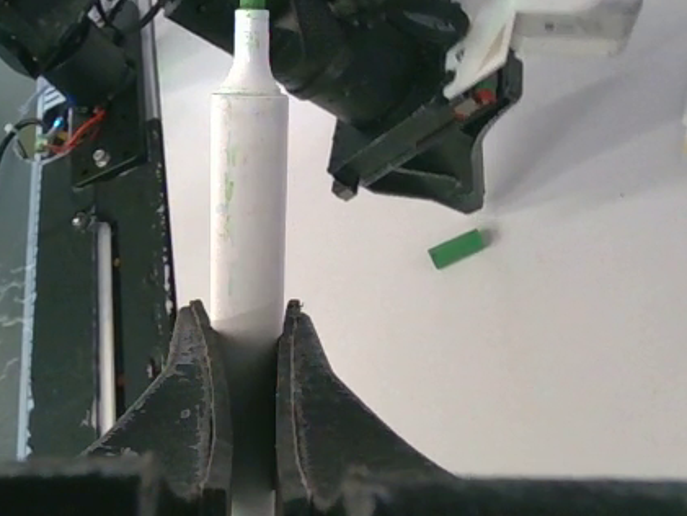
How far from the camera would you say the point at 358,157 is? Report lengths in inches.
12.9
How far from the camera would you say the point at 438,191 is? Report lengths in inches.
15.2
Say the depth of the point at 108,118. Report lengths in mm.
570
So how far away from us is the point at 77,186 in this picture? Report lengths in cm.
55.2
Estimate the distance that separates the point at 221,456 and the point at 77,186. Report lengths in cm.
52.1
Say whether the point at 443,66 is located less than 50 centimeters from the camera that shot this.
yes
